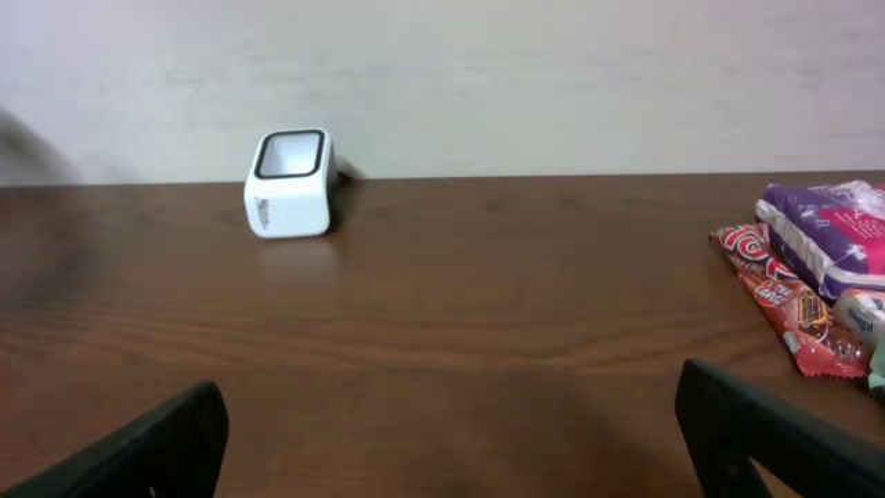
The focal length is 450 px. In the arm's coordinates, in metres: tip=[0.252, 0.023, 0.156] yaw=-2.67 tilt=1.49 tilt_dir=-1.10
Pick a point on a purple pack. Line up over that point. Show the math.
Purple pack: pixel (824, 220)
Spot straight below the gripper: below the picture
Error right in the picture ≈ 0.302 m
Error up in the picture ≈ 0.253 m
Picture right, in the arm's axes = (cos(yaw), sin(yaw)) = (cos(-2.67), sin(-2.67)) = (-0.891, -0.454)
Picture up, in the arm's axes = (-sin(yaw), cos(yaw)) = (0.454, -0.891)
Move = error right × picture right + error up × picture up = 0.302 × (-0.891, -0.454) + 0.253 × (0.454, -0.891) = (-0.154, -0.363) m
Goal = tip + move = (0.252, 0.023) + (-0.154, -0.363) = (0.098, -0.340) m
Distance to move = √((-0.154)² + (-0.363)²) = 0.394 m
Lined up already (within 0.02 m)? 0.394 ≥ 0.02, so no
